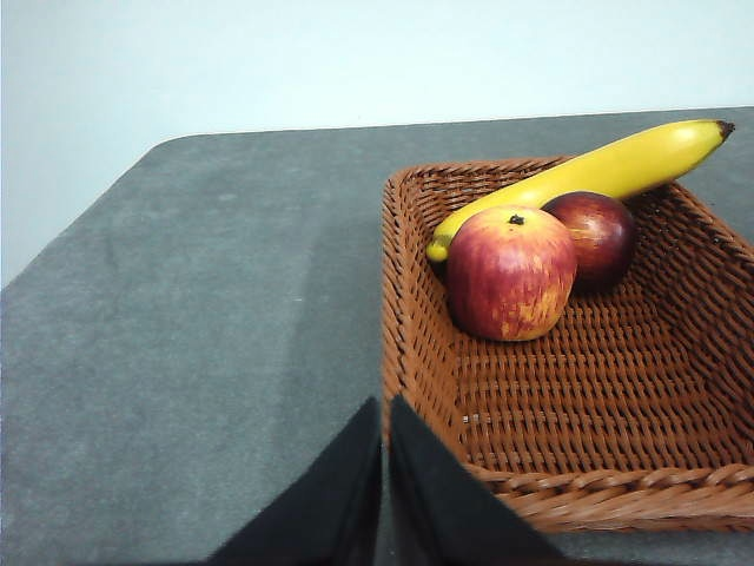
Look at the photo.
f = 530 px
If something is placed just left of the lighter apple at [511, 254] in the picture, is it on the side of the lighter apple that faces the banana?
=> no
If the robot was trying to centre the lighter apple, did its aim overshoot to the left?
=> yes
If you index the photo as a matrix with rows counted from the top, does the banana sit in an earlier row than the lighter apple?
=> yes
